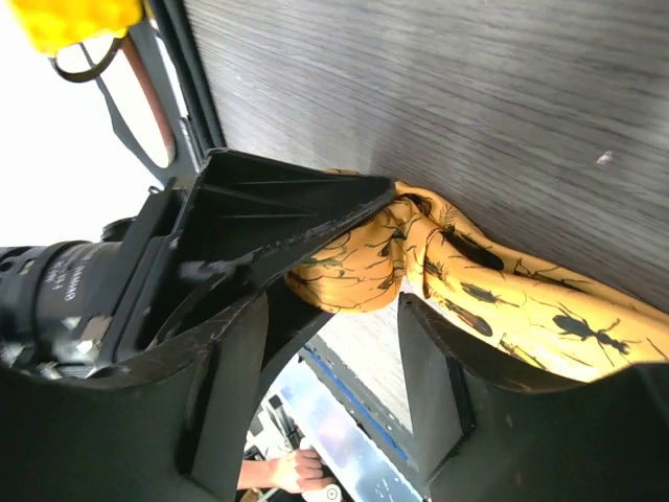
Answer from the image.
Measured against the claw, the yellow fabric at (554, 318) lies right.
